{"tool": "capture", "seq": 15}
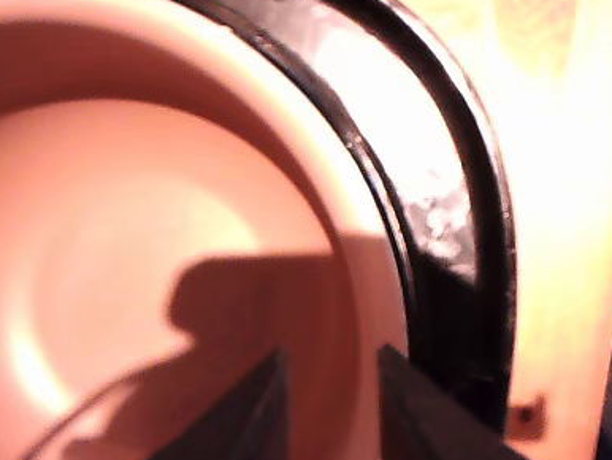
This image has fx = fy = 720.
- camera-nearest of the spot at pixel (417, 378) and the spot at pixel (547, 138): spot at pixel (417, 378)
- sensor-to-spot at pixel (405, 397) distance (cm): 10.9
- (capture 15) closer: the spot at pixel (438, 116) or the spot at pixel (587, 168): spot at pixel (438, 116)
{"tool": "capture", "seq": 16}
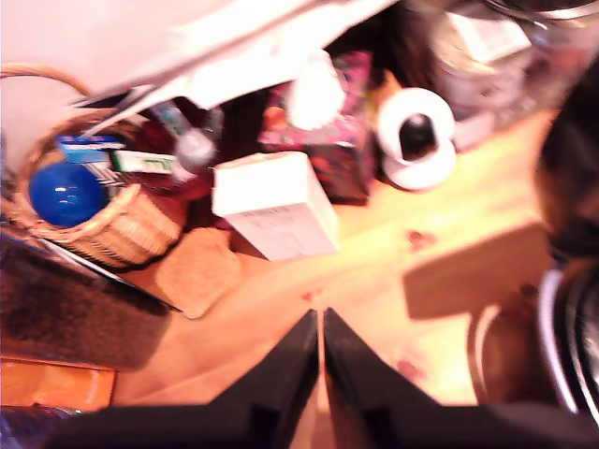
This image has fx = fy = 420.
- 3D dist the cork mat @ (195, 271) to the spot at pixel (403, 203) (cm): 27.1
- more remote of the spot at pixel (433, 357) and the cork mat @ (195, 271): cork mat @ (195, 271)
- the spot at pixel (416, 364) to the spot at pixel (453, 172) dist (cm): 22.7
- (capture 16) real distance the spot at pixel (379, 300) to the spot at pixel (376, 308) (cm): 0.9
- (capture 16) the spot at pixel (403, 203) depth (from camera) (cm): 50.8
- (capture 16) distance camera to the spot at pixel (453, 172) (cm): 50.6
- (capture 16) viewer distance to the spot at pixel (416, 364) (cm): 42.9
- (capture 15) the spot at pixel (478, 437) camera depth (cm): 9.6
